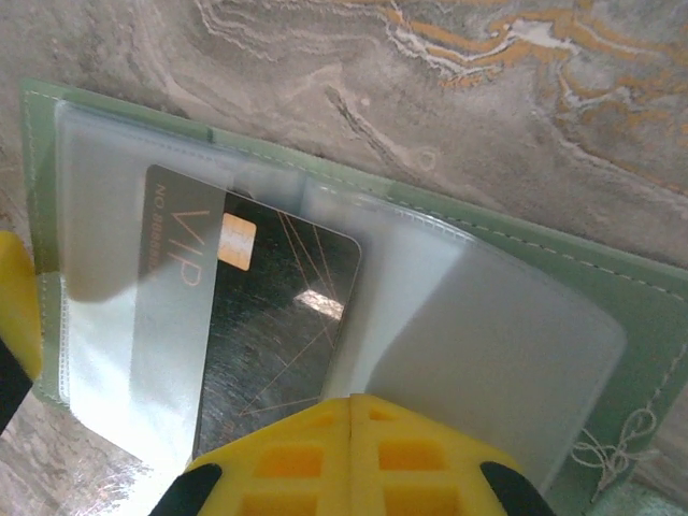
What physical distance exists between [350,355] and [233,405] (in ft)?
0.12

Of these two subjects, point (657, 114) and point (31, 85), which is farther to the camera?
point (31, 85)

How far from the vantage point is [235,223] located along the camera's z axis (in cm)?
9.5

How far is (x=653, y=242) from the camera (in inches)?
2.79

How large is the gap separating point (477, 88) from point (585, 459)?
0.07 m

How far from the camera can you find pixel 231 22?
0.301 ft

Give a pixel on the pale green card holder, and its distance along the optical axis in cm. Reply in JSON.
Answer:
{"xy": [645, 312], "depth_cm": 7.2}

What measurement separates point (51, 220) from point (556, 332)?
139 millimetres

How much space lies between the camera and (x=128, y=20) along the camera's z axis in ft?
0.34

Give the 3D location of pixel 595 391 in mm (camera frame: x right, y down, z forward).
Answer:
(46, 25, 76)

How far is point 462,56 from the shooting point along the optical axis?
0.248 feet

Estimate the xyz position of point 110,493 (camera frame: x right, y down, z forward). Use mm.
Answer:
(-86, 86, 152)

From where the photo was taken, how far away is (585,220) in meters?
0.07

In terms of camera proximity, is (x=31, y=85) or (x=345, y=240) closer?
(x=345, y=240)

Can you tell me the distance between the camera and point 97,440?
0.485ft

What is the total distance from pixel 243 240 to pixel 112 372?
0.231 feet

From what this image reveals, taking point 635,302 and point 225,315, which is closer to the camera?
point 635,302

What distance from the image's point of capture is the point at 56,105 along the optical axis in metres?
0.12
